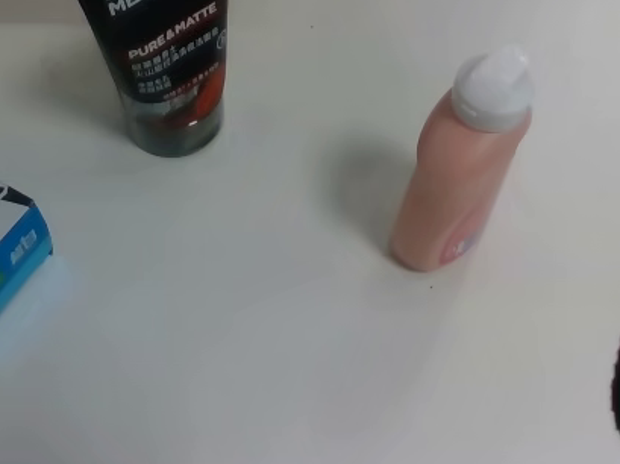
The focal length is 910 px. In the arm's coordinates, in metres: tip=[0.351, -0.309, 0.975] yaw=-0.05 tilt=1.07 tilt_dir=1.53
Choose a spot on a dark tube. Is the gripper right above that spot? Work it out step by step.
Dark tube: at (169, 26)
Where the gripper would land: below the image
Error right in the image ≈ -0.033 m
Error up in the image ≈ 0.219 m
Image right, in the arm's axes = (cos(yaw), sin(yaw)) = (cos(-0.05), sin(-0.05)) = (0.999, -0.050)
Image up, in the arm's axes = (-sin(yaw), cos(yaw)) = (0.050, 0.999)
Move = error right × image right + error up × image up = -0.033 × (0.999, -0.050) + 0.219 × (0.050, 0.999) = (-0.022, 0.220) m
Goal = tip + move = (0.351, -0.309) + (-0.022, 0.220) = (0.329, -0.089) m
Length of the move = √((-0.022)² + 0.220²) = 0.221 m
Lined up (within 0.02 m)? 0.221 ≥ 0.02, so no
